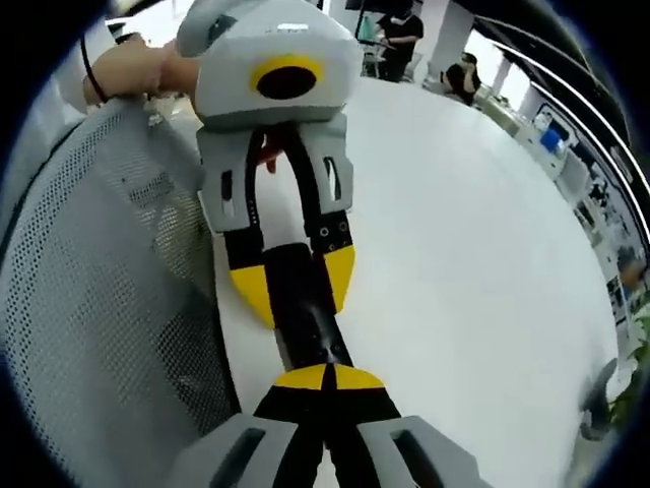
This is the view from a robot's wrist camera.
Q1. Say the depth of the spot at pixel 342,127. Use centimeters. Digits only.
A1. 11.1

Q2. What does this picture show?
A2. It shows two grippers with yellow-tipped jaws at either end of a dark, elongated object over a table, in a room with people in the background.

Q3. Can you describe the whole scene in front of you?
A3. A white tabletop fills much of the view, with a grey mesh item on the left and a long black object between two sets of yellow-tipped jaws. One set belongs to a white and grey gripper across from me, with a person's arm behind it, and the other is at the bottom edge of my view. In the background there are people and cluttered desks in a bright indoor workspace.

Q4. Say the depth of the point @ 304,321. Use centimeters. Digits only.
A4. 13.3

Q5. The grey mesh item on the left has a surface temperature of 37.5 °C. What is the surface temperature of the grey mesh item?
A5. Its surface temperature is 37.5 °C.

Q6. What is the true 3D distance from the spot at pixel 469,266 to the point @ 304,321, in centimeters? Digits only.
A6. 17.8

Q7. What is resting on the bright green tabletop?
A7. The tabletop is white, not green.

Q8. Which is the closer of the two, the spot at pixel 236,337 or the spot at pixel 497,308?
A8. spot at pixel 236,337

